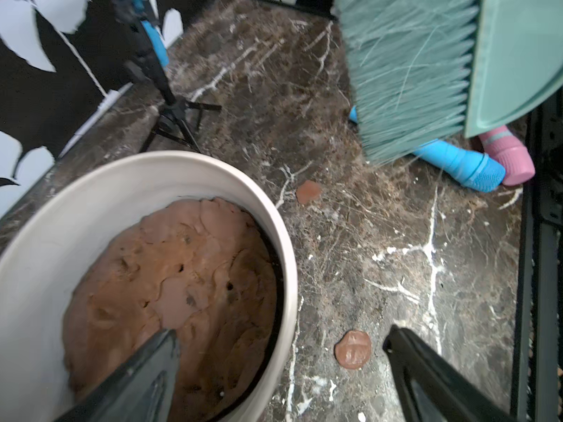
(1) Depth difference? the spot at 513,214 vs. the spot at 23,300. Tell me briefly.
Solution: By about 6.8 in.
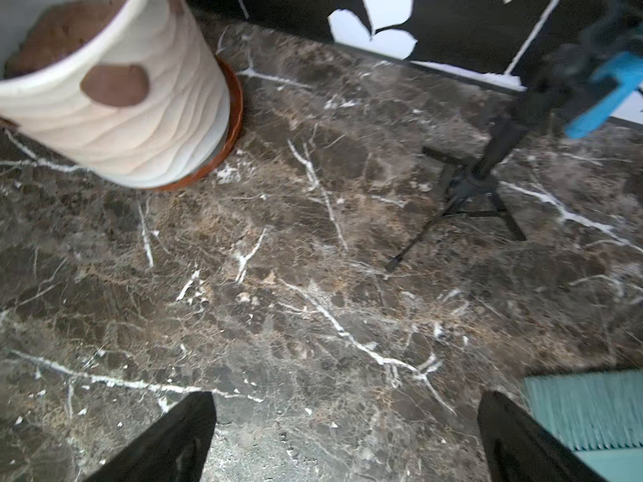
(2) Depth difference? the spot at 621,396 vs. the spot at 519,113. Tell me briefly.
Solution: By about 3.0 in.
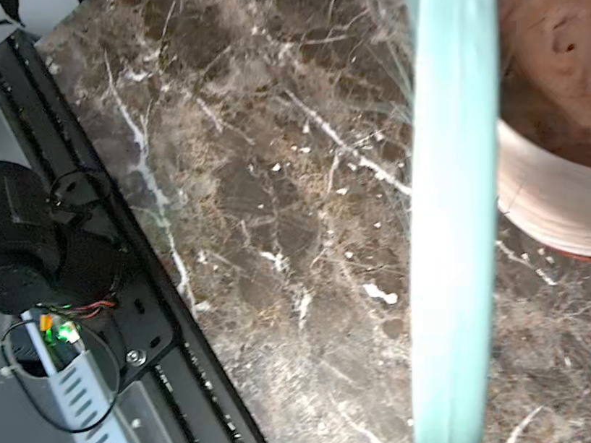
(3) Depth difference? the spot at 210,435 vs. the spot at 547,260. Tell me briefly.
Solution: By about 3.5 in.
